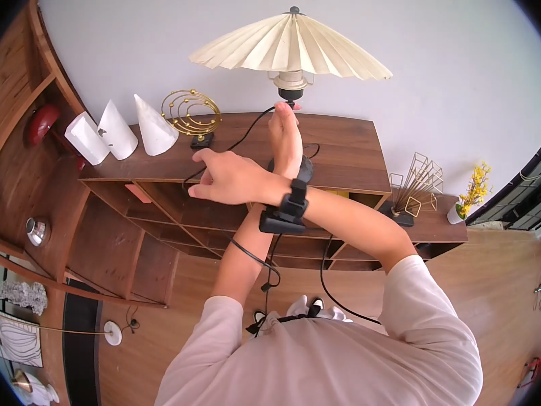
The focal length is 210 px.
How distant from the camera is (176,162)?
0.59 meters

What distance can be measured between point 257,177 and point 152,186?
70.4 cm

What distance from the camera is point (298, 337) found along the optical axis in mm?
313

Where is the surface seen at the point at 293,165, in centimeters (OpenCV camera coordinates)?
(4.1, -6.5, 36.1)

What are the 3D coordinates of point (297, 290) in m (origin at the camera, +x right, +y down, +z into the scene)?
(0.240, 0.768, 1.697)

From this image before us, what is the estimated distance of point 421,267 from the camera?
0.763ft

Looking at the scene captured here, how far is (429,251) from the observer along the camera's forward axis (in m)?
1.21

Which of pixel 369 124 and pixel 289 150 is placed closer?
pixel 289 150

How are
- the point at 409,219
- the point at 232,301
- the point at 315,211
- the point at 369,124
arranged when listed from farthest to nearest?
the point at 409,219 → the point at 369,124 → the point at 232,301 → the point at 315,211

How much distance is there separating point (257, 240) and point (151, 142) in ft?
1.60

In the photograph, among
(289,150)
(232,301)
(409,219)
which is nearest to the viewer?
(232,301)

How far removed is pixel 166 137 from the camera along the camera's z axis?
0.60 metres

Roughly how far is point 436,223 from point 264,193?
1.05m

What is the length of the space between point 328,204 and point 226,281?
0.22 meters

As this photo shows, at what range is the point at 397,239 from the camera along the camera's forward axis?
277 millimetres

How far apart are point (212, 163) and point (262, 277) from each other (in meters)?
1.55

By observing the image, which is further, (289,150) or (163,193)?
(163,193)

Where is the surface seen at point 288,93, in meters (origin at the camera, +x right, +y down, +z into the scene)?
(0.031, -0.190, 0.327)

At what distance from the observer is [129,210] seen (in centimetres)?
110.7

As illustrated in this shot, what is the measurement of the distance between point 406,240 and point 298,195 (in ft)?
0.64

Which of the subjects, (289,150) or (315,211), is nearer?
(315,211)

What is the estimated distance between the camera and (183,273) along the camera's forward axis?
162.6 centimetres

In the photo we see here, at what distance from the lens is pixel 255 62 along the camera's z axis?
0.17m
